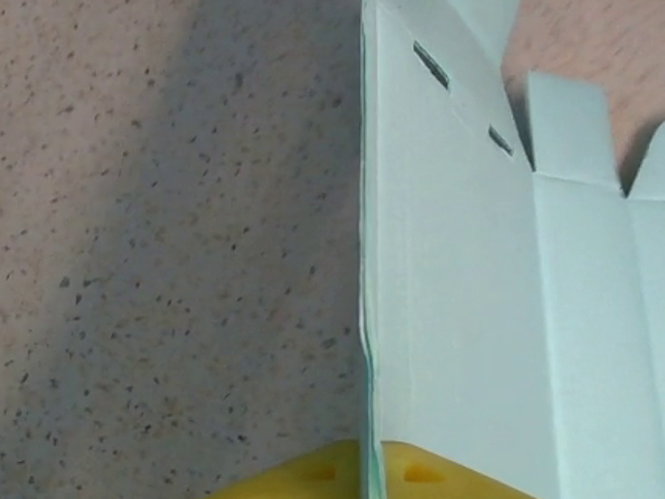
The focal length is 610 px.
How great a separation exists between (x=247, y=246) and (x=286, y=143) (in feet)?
0.151

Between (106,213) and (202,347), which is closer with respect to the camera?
(202,347)

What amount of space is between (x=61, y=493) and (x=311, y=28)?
0.680 ft

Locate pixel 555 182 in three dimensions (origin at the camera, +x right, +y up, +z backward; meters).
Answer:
(0.081, 0.024, -0.215)

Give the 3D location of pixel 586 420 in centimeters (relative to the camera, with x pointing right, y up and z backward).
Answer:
(8.1, -5.5, -18.9)

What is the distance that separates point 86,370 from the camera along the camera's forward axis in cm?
22.6

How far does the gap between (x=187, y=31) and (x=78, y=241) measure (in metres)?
0.104

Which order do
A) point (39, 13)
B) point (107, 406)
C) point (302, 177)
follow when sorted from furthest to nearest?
point (39, 13), point (302, 177), point (107, 406)

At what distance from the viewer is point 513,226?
18.6 cm

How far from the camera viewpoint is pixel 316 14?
26.9 centimetres

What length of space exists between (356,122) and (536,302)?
10.6cm

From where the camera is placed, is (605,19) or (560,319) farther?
(605,19)

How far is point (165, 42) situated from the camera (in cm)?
27.2

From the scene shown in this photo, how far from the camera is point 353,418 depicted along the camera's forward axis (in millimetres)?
210

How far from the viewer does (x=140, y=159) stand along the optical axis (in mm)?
253

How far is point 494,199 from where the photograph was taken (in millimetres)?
176

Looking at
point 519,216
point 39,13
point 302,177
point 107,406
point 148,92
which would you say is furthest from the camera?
point 39,13

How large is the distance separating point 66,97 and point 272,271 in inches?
4.88

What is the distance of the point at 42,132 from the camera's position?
26.2cm

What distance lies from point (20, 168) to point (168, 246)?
0.248 ft

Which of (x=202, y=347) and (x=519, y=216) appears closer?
(x=519, y=216)

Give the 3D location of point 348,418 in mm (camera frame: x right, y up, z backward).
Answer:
(6, -59, -211)

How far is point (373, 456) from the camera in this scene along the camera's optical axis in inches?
2.93
